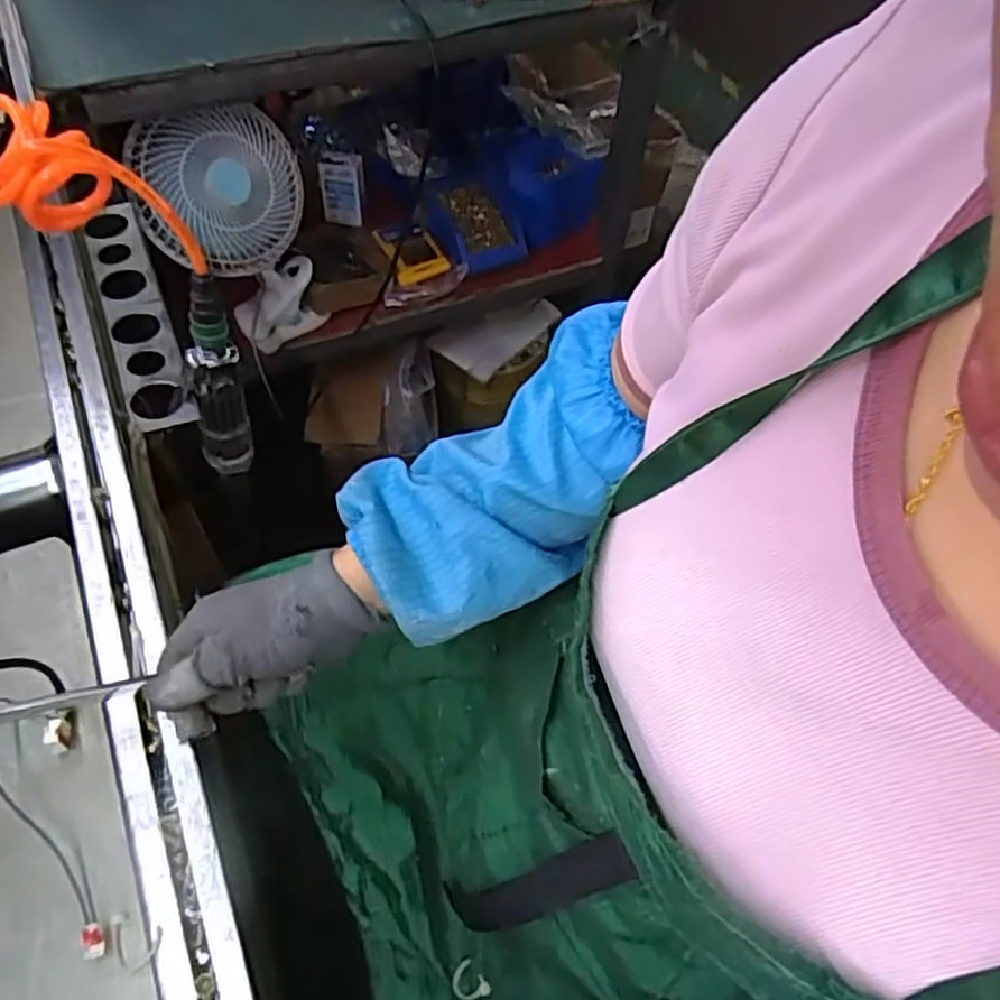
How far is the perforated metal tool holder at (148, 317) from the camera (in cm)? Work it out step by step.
Opposite edges: (107, 207), (168, 428)
True span ≈ 20.0 cm
Span in the image = √((168 - 107)² + (428 - 207)²) = 229 px
Focal length ≈ 750 px
Depth = focal length · true span / span in the image = 750 · 20.0 / 229 = 65.5 cm
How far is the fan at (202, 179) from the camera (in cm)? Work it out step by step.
Opposite edges: (122, 158), (298, 160)
True span ≈ 22.9 cm
Span in the image = √((298 - 122)² + (160 - 158)²) = 176 px
Depth = focal length · true span / span in the image = 750 · 22.9 / 176 = 97.6 cm
